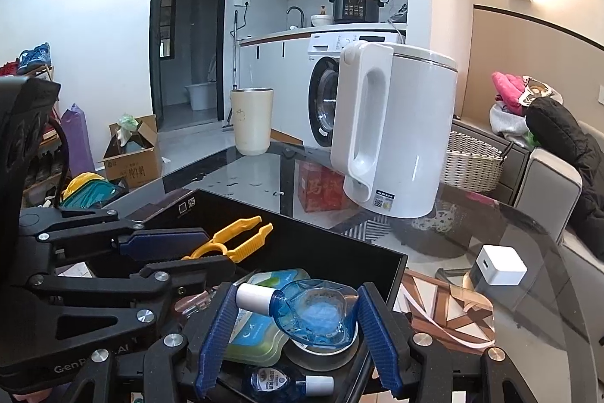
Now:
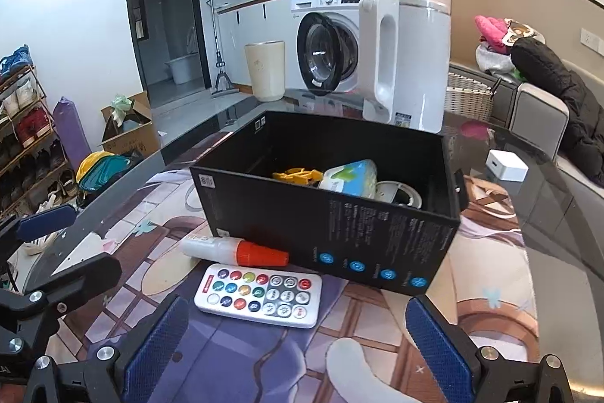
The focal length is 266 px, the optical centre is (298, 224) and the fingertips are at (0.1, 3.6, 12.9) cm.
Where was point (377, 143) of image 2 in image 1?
[315, 252]
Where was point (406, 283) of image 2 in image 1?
out of view
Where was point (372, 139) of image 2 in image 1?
[308, 246]
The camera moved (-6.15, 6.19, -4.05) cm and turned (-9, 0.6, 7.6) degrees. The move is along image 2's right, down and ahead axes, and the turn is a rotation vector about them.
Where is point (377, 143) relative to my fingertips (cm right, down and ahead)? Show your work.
In image 1: (315, 252)
Lens distortion: too large to triangulate
Estimated depth: about 22.4 cm
Right of the camera: about 7.2 cm
Down from the camera: about -7.2 cm
Offset = (right, down, depth) - fingertips = (7.2, -7.2, 22.4) - (0.1, 3.6, 12.9) = (7.1, -10.8, 9.5) cm
Between the fingers? no
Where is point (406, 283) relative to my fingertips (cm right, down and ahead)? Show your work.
In image 1: out of view, so can't triangulate
Estimated depth: about 16.3 cm
Right of the camera: about 7.2 cm
Down from the camera: about 4.0 cm
Offset = (right, down, depth) - fingertips = (7.2, 4.0, 16.3) - (0.1, 3.6, 12.9) = (7.1, 0.4, 3.4) cm
Between the fingers? no
